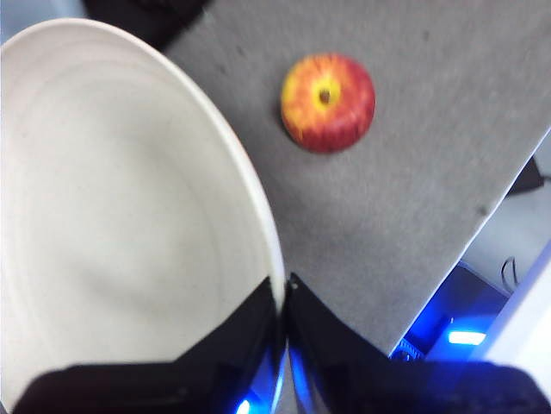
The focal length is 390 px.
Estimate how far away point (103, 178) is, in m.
0.180
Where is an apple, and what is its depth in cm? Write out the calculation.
Pixel: (328, 92)
Endpoints: (328, 53), (328, 152)
Size in the image = 152 - 53 = 99 px
Physical size ~ 7.8 cm
Depth = focal length * physical size / size in the image = 390 * 7.8 / 99 = 30.7 cm
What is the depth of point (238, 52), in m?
0.366
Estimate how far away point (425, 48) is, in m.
0.349
